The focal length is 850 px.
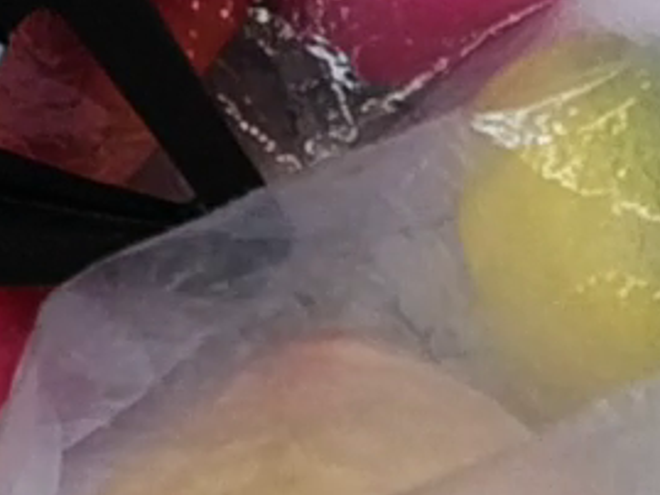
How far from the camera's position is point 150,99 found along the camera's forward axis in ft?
0.374

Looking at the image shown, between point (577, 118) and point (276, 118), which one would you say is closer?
point (577, 118)

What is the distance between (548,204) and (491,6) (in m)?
0.061

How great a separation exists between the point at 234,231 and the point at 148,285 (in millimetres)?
16

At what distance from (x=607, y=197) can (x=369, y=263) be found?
0.037m

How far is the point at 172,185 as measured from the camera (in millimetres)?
145

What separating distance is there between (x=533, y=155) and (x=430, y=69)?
2.20 inches

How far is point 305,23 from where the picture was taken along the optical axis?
17.1cm

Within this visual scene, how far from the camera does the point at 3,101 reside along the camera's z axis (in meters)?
0.141

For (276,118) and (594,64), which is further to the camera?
(276,118)

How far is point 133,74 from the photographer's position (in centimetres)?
11.0

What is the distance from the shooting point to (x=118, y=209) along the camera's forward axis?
0.443 ft

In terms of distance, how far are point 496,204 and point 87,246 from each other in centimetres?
6.1

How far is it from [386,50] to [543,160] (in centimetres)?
5.9

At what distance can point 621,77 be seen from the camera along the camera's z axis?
12.0cm

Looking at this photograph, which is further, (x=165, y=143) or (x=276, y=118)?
(x=276, y=118)

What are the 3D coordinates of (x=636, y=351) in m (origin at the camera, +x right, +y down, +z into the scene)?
(0.044, 0.015, 0.115)

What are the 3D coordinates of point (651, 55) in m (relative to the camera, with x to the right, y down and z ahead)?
(0.050, -0.030, 0.123)

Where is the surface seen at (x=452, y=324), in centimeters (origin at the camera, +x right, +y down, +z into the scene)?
(1.8, 1.2, 12.5)

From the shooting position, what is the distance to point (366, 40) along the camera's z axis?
6.56 inches

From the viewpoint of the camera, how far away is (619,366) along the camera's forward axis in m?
0.115
